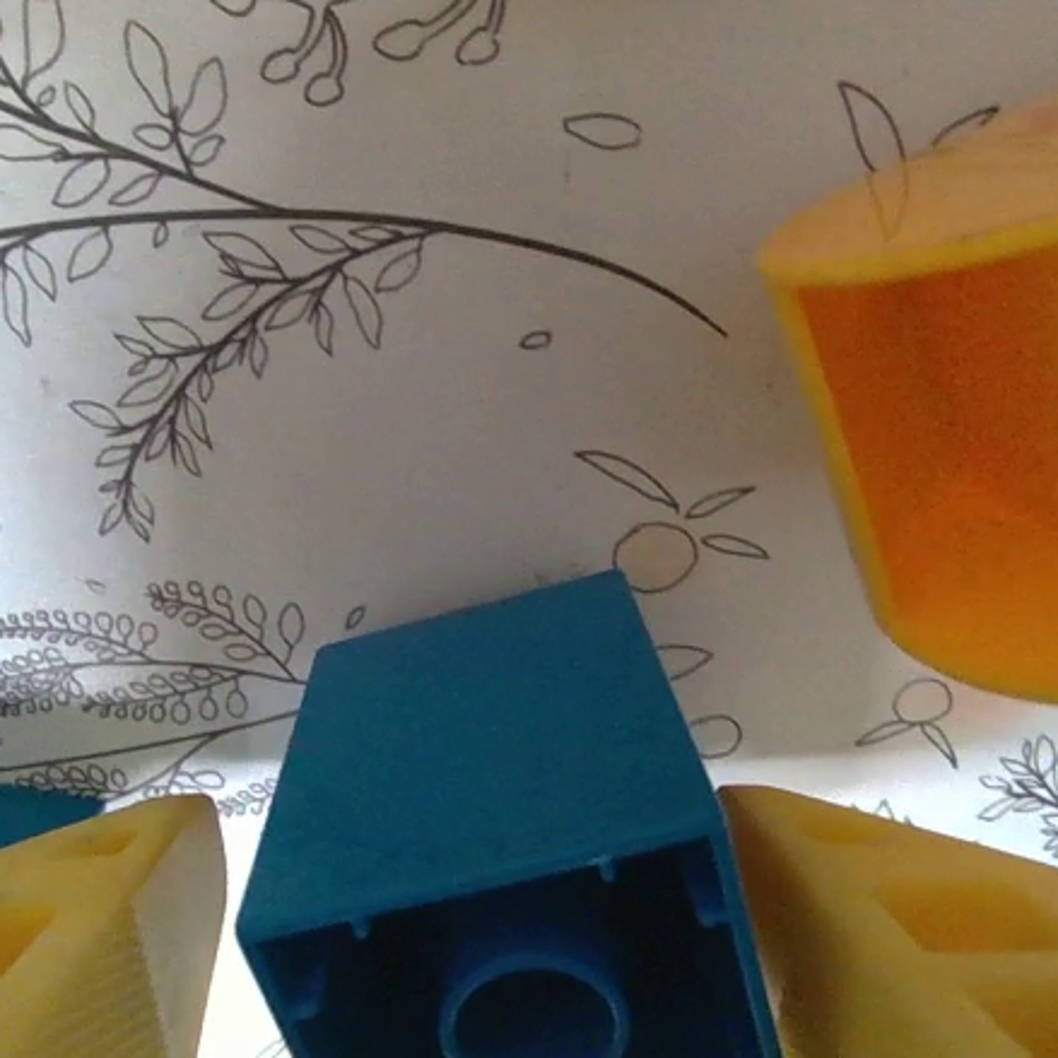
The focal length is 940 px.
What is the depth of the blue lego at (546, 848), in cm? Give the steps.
Physical size ≈ 3.5 cm
Edges: (237, 923), (722, 807)
Size in pixels = √((722 - 237)² + (923 - 807)²) = 499 px
Distance from the camera = focal length · physical size / size in pixels = 940 · 3.5 / 499 = 6.6 cm
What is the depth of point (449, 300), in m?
0.089
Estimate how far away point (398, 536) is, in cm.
9.6
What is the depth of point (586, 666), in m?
0.085
